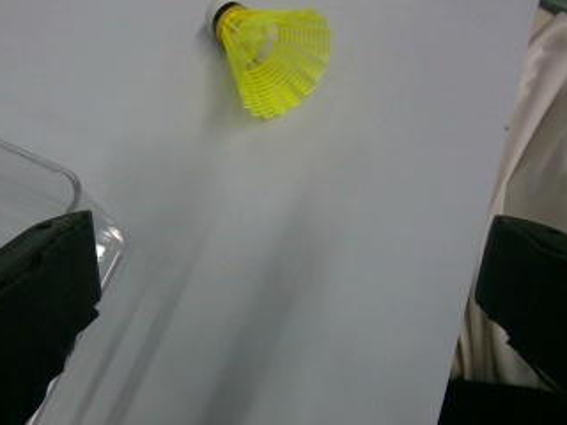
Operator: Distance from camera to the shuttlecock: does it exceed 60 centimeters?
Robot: nope
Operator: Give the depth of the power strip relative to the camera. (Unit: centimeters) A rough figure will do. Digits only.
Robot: not in view
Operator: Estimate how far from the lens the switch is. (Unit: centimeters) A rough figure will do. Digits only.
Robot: not found
